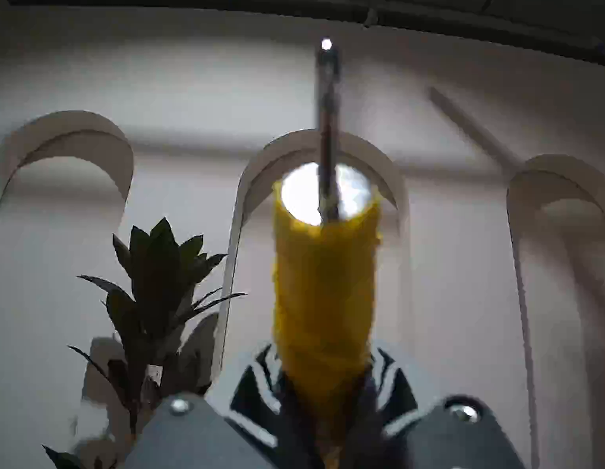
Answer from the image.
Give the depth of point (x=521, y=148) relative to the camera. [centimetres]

Depth: 189.6 centimetres.

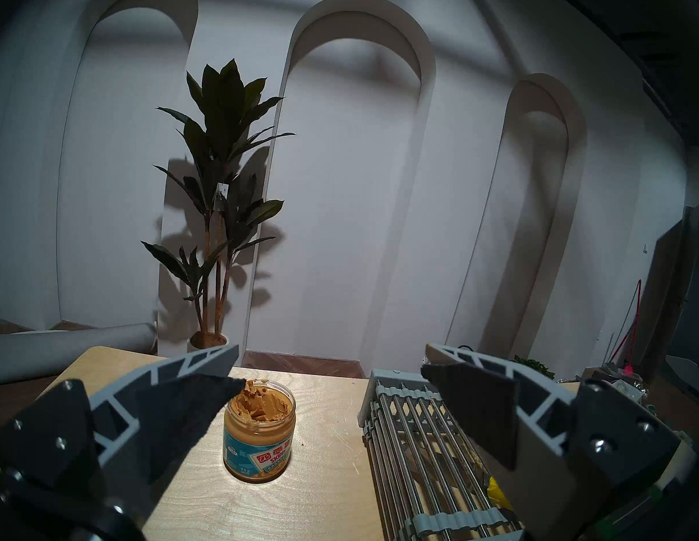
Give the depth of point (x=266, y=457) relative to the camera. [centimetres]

Depth: 25.7 centimetres.

